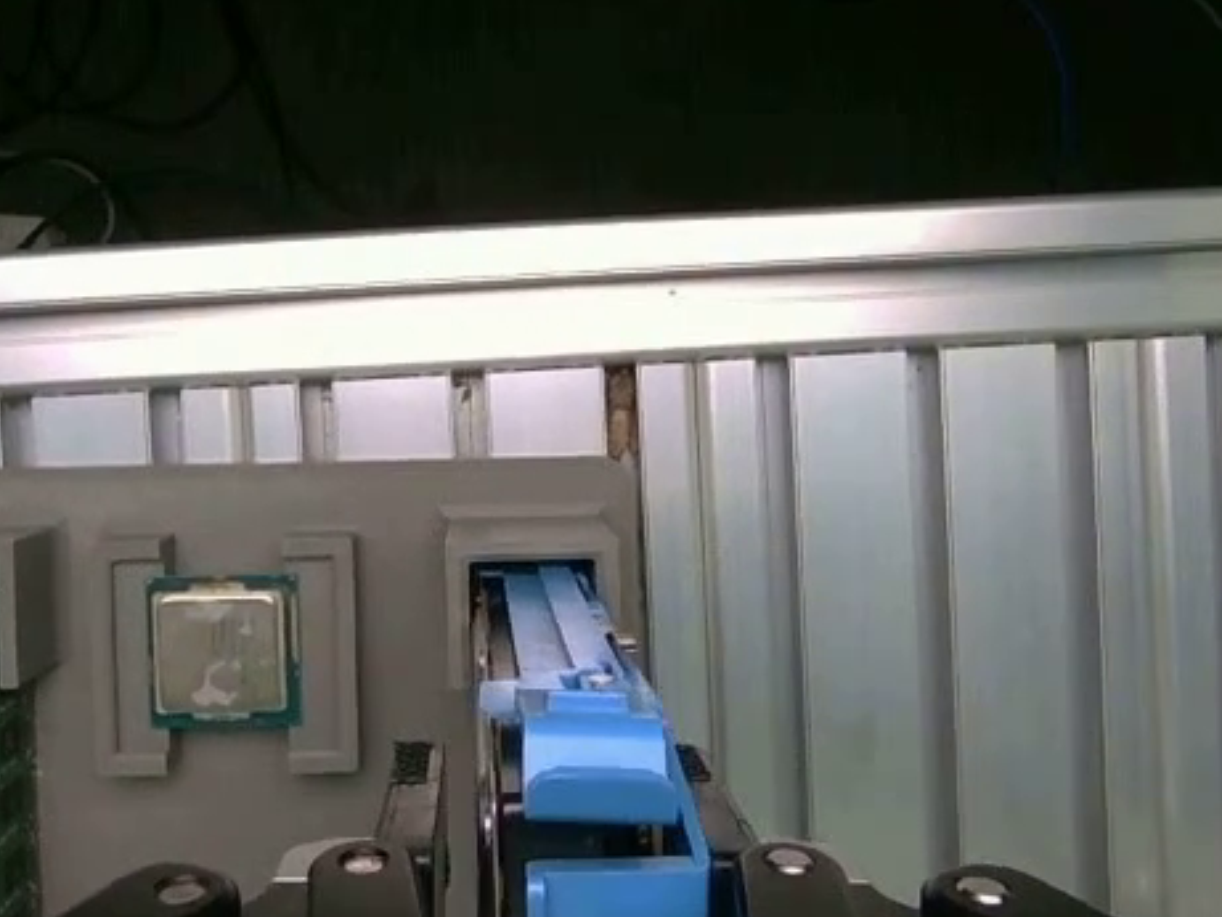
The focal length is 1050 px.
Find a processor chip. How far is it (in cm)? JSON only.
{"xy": [223, 666], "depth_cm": 25.6}
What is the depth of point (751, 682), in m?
0.278
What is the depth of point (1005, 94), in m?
1.109
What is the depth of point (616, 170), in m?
1.103
